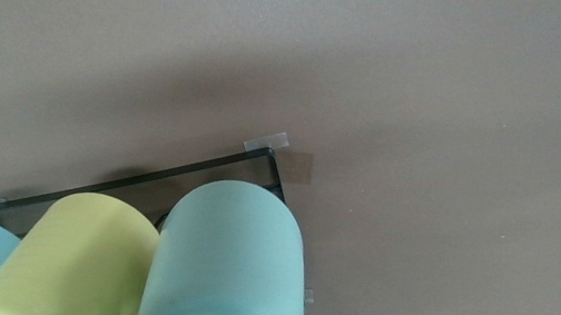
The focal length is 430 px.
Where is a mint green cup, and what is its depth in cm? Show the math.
Pixel: (219, 302)
Endpoints: (141, 305), (303, 314)
Size in pixels = sqrt((303 - 141)^2 + (314 - 305)^2) = 162 px
Actual size: about 5.4 cm
Distance from the camera = focal length * actual size / size in pixels = 430 * 5.4 / 162 = 14.3 cm
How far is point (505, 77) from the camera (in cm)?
28.4
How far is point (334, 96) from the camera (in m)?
0.289
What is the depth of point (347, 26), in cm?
27.2
